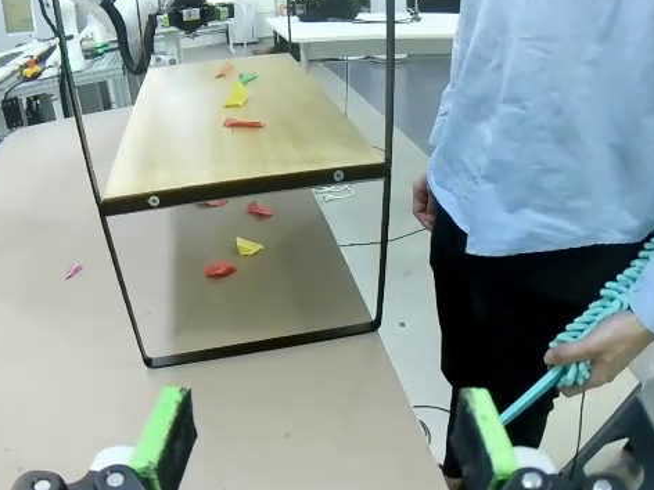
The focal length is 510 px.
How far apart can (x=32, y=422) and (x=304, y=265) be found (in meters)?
0.30

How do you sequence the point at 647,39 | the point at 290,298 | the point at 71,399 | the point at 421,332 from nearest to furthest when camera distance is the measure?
the point at 647,39 < the point at 71,399 < the point at 290,298 < the point at 421,332

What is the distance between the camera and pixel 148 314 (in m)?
0.47

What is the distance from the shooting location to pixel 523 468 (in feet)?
0.30

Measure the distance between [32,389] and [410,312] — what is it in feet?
4.09

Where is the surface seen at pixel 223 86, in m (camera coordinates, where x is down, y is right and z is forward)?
(-0.187, -0.119, 0.565)

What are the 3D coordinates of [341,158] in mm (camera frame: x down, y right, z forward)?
(-63, 11, 365)

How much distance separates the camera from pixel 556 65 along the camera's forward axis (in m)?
0.40

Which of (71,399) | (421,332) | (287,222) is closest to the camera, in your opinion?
(71,399)

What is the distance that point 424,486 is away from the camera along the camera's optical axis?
0.951 feet

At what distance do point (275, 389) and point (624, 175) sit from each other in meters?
0.35

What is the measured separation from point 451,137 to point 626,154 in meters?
0.21

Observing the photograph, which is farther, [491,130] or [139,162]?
[491,130]

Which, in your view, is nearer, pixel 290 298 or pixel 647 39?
pixel 647 39

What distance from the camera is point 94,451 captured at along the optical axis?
1.091ft

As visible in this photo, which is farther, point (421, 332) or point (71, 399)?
point (421, 332)

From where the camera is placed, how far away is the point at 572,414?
121.1cm

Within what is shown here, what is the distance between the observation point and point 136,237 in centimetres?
61.1

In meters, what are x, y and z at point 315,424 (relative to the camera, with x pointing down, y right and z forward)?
(0.126, -0.007, 0.342)

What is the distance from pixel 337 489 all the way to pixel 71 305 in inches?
14.32

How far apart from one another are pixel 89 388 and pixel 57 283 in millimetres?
208

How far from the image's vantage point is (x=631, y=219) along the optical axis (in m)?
0.41

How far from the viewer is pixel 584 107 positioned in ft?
1.30
